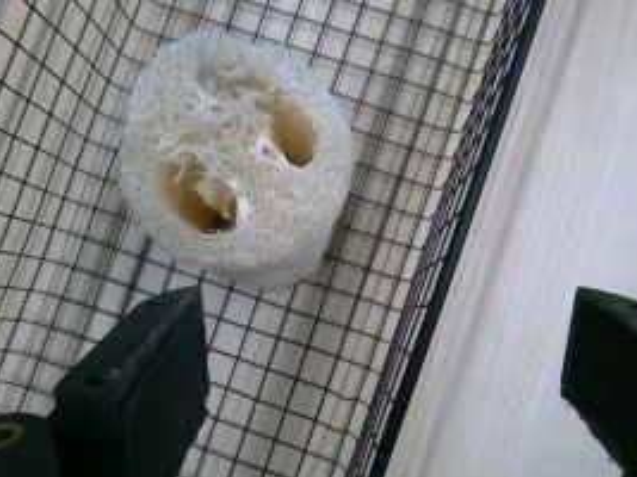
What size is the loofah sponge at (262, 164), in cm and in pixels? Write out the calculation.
Actual size ≈ 5.9 cm
Opposite edges: (126, 121), (347, 192)
Apparent size = sqrt((347 - 126)^2 + (192 - 121)^2) = 232 px
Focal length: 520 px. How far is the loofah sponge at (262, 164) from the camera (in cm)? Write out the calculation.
Depth = focal length * actual size / apparent size = 520 * 5.9 / 232 = 13.2 cm
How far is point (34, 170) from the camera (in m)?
0.217
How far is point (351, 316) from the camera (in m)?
0.212
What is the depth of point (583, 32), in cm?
21.8
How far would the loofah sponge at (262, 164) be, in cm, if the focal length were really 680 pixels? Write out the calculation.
Depth = focal length * actual size / apparent size = 680 * 5.9 / 232 = 17.3 cm
